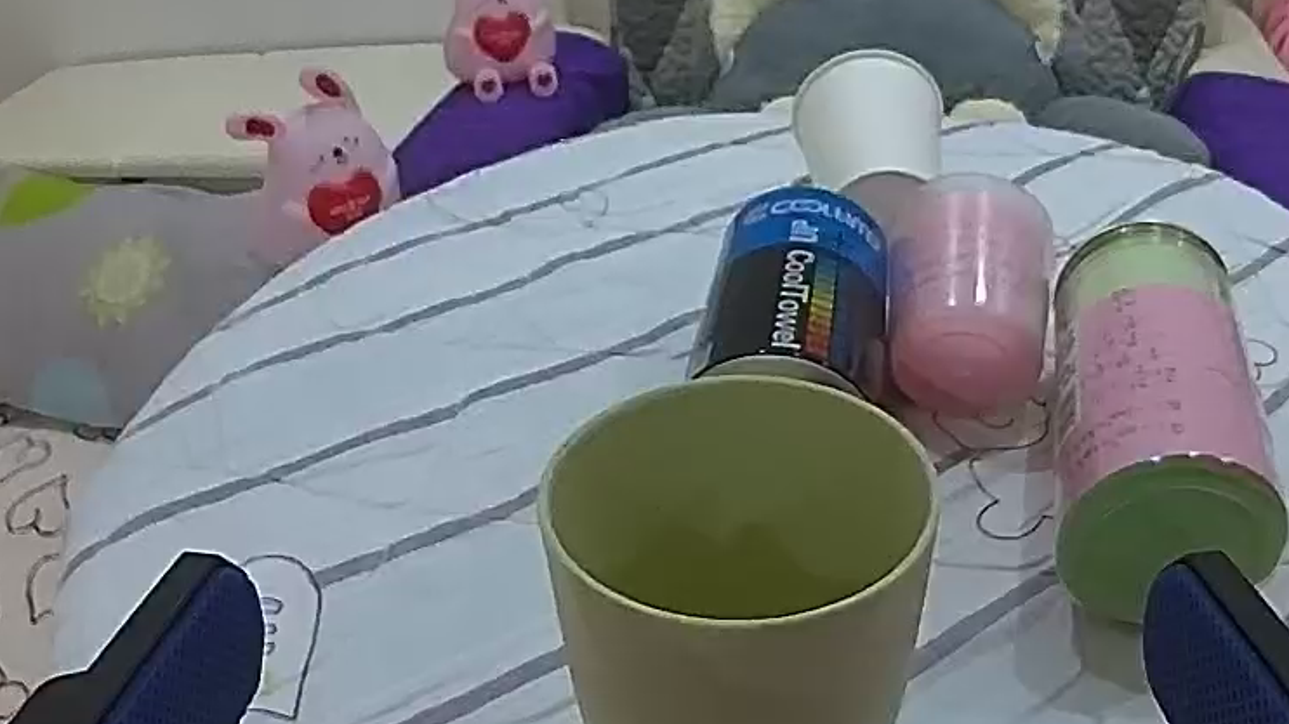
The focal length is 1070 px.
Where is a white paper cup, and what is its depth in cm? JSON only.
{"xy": [869, 110], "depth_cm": 45.8}
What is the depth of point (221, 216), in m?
1.097
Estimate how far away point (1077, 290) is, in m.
0.339
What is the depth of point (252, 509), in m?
0.333
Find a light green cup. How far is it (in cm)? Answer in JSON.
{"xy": [733, 525], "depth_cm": 23.5}
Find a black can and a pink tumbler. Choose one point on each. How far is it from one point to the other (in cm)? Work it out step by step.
Black can: pixel (801, 259), depth ≈ 34.9 cm
Pink tumbler: pixel (975, 243), depth ≈ 36.0 cm
Gap in the image plane ≈ 6.2 cm
Depth gap = 36.0 − 34.9 = 1.1 cm
Straight-line distance = √(gap in the image plane² + depth gap²) = √(6.2² + 1.1²) = 6.3 cm
